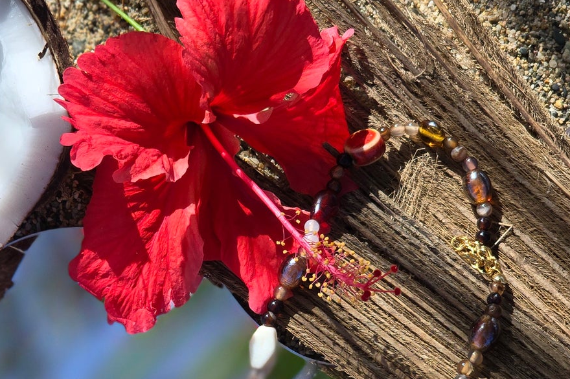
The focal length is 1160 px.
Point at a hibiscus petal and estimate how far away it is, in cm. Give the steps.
Location: (141, 244)
Endpoints: (122, 324), (195, 149)
Size in the image = sqrt((195 - 122)^2 + (324 - 149)^2) = 190 px
True size: about 5.3 cm
Distance from the camera = focal length * true size / size in the image = 1160 * 5.3 / 190 = 32.4 cm
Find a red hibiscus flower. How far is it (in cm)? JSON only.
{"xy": [195, 143], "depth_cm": 32.3}
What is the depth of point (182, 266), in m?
0.323
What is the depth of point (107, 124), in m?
0.312
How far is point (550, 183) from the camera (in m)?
0.346
